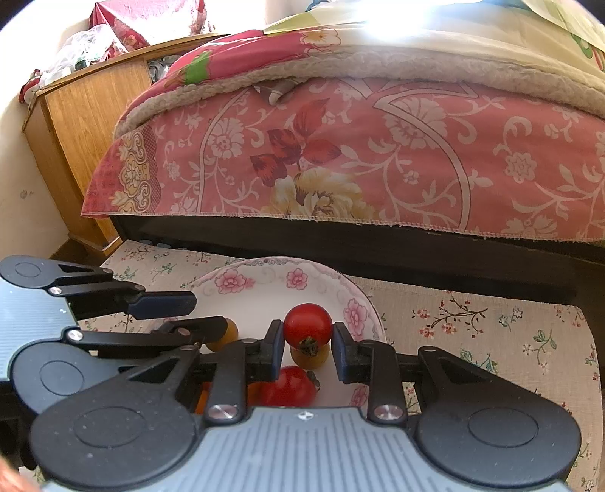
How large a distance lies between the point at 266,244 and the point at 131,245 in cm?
24.7

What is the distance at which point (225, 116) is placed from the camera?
0.746ft

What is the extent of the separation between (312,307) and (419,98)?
0.153 metres

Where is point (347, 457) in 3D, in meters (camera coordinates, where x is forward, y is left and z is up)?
(0.044, -0.008, -0.037)

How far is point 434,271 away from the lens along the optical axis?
210 millimetres

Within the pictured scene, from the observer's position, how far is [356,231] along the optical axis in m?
0.221

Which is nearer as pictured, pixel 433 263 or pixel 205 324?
pixel 205 324

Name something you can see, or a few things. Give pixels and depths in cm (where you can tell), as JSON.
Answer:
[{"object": "yellow tomato", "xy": [311, 358]}, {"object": "wooden cabinet", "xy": [83, 133], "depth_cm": 51.7}, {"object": "floral cloth", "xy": [473, 322], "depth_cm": 18.3}, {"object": "pink floral quilt", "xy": [378, 151], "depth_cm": 18.5}, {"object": "red cherry tomato", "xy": [308, 326], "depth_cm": 13.4}]

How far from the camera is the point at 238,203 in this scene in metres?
0.257

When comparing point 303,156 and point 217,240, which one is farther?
point 217,240

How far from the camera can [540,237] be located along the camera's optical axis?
15.1 cm

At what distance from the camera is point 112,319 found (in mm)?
259

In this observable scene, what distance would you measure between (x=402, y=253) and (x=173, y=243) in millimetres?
281

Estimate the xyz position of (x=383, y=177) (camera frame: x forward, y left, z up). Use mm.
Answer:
(191, -56, 61)

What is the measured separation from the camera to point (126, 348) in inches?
4.06

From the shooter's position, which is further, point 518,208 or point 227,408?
point 518,208

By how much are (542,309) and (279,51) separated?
289mm

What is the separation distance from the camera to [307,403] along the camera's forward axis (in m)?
0.147
